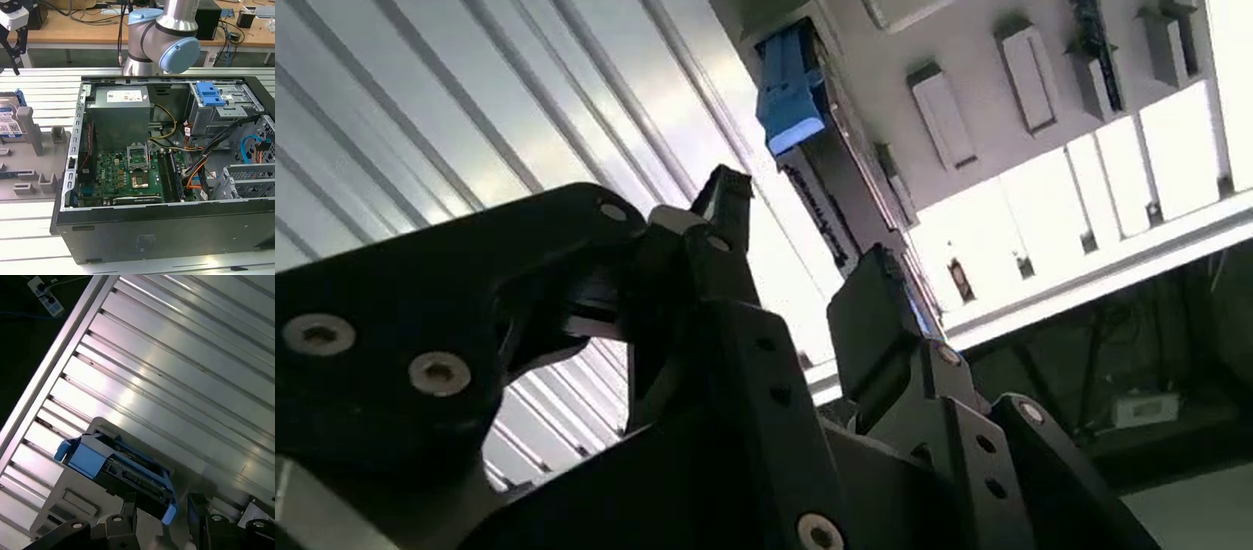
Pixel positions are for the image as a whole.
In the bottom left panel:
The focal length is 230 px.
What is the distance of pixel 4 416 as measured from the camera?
1.225 metres

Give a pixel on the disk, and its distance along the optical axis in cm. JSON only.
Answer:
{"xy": [122, 473], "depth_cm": 20.0}

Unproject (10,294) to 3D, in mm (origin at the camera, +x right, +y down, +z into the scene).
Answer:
(-664, -617, 1215)

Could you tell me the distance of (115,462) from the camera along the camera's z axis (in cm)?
20.6

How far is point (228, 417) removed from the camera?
13.77 inches

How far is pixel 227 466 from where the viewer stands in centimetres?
34.6

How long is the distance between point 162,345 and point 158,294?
83mm

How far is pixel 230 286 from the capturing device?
0.359 m

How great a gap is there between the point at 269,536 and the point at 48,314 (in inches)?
53.74

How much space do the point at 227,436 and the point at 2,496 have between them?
1.192 ft

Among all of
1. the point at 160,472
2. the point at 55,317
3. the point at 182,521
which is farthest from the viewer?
the point at 55,317

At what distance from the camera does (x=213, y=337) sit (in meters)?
0.357

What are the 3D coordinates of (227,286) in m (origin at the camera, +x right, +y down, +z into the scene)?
(0.146, -0.203, 0.359)

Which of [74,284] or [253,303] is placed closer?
[253,303]

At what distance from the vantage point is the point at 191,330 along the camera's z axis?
1.180ft

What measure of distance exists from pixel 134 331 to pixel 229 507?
1.036 feet

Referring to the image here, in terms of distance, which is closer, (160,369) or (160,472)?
(160,472)

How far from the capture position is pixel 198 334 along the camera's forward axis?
0.359m
